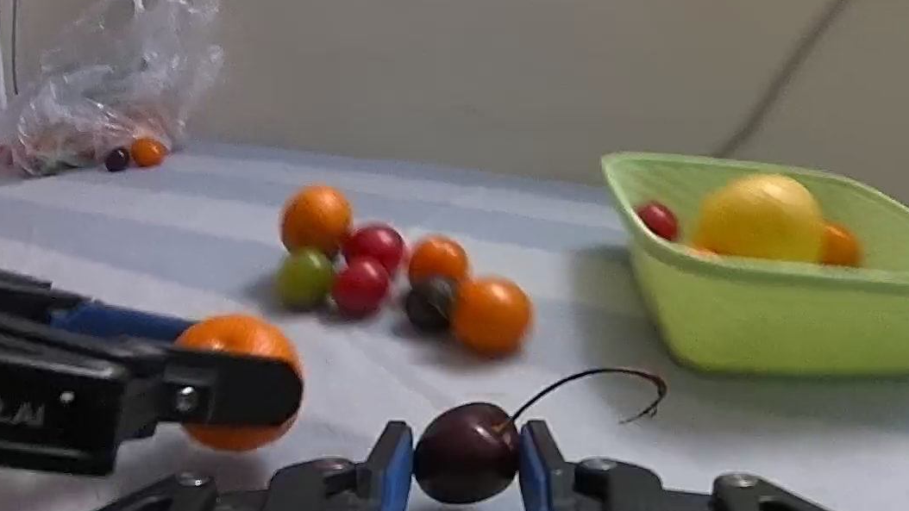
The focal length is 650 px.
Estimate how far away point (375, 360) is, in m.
0.248
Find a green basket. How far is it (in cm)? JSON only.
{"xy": [806, 318], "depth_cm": 20.9}
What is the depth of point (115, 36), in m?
0.536
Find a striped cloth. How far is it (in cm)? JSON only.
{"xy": [824, 464], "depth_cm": 18.7}
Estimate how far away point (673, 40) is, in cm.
45.7
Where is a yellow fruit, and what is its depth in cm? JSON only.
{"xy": [763, 219], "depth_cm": 25.3}
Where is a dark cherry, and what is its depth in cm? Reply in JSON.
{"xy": [467, 453], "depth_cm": 12.7}
